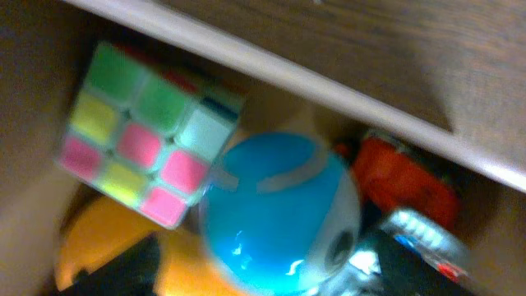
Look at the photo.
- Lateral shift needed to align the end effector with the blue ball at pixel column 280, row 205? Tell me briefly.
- Roughly 0.7 centimeters to the right.
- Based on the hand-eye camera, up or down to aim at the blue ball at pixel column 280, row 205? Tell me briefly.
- Up, toward the blue ball at pixel column 280, row 205.
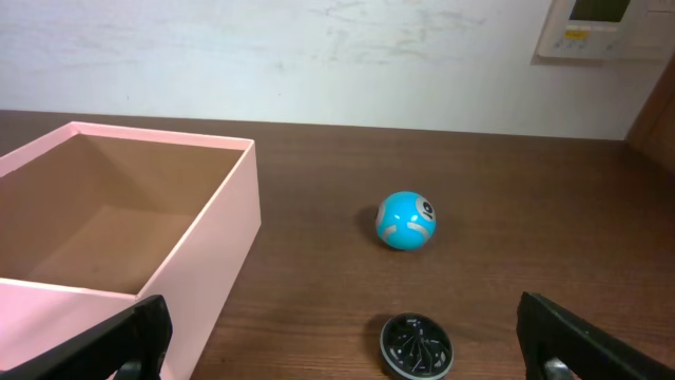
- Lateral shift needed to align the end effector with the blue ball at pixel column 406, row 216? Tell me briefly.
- Roughly 6.7 centimeters to the right.
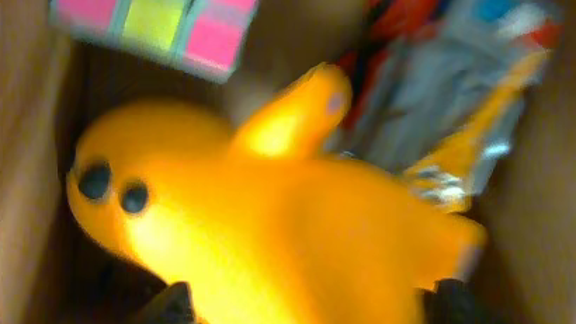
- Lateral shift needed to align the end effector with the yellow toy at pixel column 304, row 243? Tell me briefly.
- Roughly 0.3 centimeters to the left.
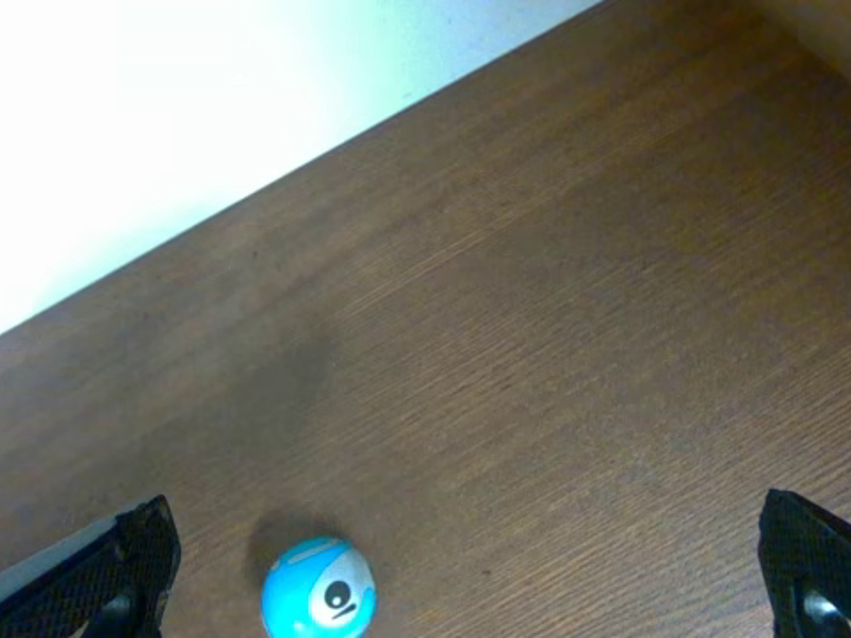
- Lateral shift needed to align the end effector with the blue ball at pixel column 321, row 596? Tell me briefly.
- Roughly 6.5 centimeters to the left.
